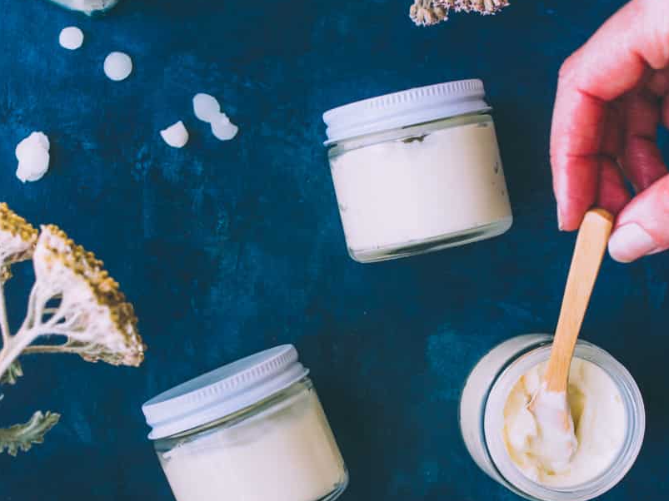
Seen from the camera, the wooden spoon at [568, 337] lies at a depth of 453 mm.
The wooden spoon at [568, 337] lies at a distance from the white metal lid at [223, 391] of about 114 mm.
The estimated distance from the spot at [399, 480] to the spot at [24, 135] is 178 mm.
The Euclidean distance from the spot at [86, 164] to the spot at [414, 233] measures 118 mm.
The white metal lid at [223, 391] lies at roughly 435 mm from the camera.
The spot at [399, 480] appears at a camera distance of 491 mm.
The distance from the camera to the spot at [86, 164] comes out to 478 mm.
